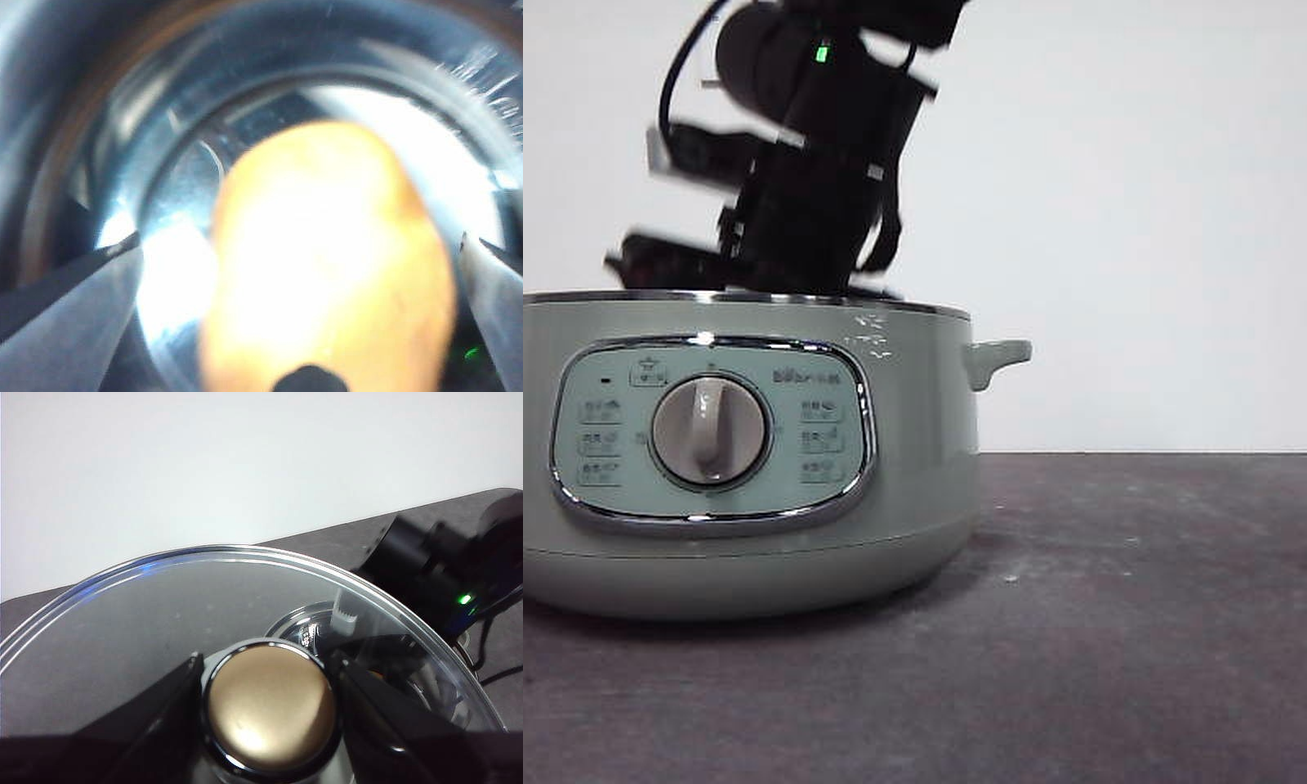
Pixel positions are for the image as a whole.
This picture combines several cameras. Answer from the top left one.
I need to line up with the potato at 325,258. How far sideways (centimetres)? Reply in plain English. Approximately 0.5 cm right.
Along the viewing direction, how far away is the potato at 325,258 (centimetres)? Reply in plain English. Depth: 10.5 cm.
